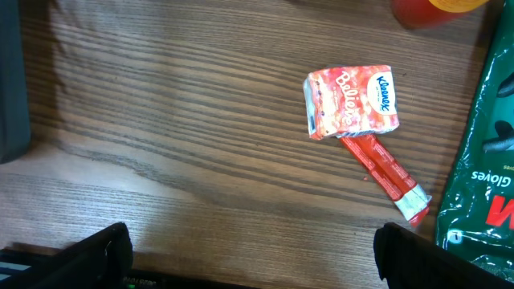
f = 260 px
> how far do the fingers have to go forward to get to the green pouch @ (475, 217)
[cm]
12.0 centimetres
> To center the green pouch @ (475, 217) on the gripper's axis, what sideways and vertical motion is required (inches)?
Right by 8.2 inches; down by 3.9 inches
